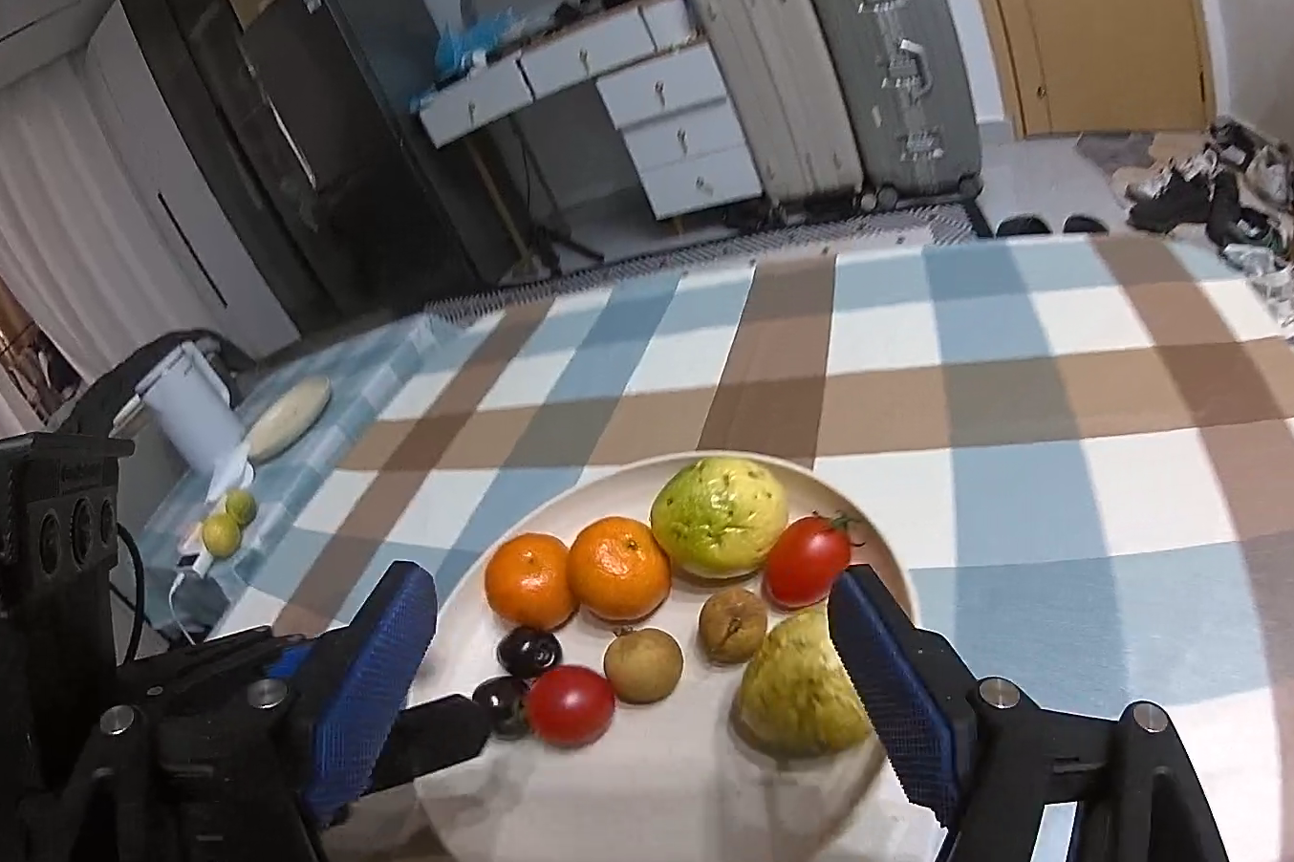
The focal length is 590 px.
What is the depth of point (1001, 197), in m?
1.369
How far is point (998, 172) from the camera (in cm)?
148.8
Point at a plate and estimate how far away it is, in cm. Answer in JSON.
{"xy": [682, 841], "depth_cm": 15.8}
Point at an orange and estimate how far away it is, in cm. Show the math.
Location: (620, 567)
Edge pixels: (573, 593), (662, 548)
Apparent span = sqrt((662 - 573)^2 + (593 - 548)^2) = 100 px
Real span: about 4.0 cm
Distance from the camera = focal length * real span / apparent span = 590 * 4.0 / 100 = 23.6 cm
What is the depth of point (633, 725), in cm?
20.1
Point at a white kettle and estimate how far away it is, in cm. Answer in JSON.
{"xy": [190, 406], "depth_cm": 88.5}
